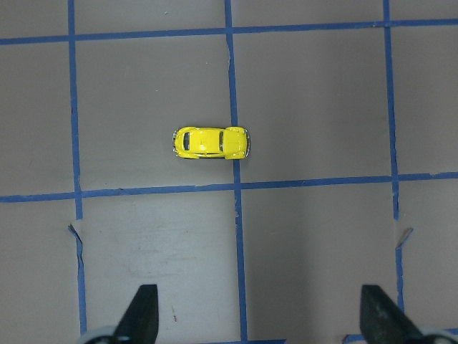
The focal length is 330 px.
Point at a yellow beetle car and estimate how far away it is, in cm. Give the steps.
Pixel: (195, 142)
Edge pixels: (173, 142), (249, 142)
Apparent size = 249 - 173 = 76 px
Actual size ≈ 11.2 cm
Distance = focal length × actual size / apparent size = 330 × 11.2 / 76 = 48.6 cm
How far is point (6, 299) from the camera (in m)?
0.495
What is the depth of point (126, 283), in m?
0.498
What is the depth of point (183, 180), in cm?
50.2
